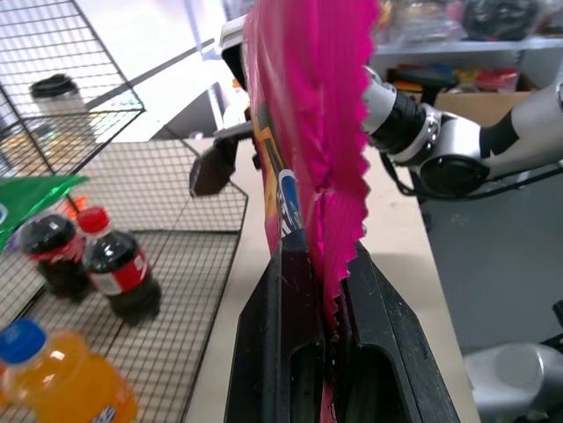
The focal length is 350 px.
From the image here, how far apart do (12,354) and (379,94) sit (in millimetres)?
358

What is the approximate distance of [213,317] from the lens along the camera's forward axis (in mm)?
412

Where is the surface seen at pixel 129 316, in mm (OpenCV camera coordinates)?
(-181, 124, 409)

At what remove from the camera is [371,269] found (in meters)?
0.072

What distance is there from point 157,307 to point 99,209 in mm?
142

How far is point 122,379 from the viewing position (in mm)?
314

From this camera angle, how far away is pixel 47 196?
0.813ft

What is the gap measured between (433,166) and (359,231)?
338 mm

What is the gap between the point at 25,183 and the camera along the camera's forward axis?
0.261 metres

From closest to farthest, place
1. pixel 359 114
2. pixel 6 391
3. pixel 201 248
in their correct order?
pixel 359 114 → pixel 6 391 → pixel 201 248

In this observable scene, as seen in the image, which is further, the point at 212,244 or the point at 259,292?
the point at 212,244

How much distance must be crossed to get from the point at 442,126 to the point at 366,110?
0.348 meters

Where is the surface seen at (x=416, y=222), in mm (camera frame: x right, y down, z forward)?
(200, 14, 515)

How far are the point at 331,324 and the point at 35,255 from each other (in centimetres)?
43.1

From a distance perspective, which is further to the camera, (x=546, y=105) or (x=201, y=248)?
(x=201, y=248)

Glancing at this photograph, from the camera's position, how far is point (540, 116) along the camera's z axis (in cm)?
31.3

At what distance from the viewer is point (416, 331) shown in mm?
64

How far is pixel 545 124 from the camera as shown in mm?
311

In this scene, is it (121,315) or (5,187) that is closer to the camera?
(5,187)

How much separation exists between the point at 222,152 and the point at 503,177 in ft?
0.955

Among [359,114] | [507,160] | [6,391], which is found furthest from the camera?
[507,160]

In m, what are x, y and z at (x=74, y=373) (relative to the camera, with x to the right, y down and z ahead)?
(-0.158, 0.122, 0.260)

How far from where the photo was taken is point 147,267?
0.392m
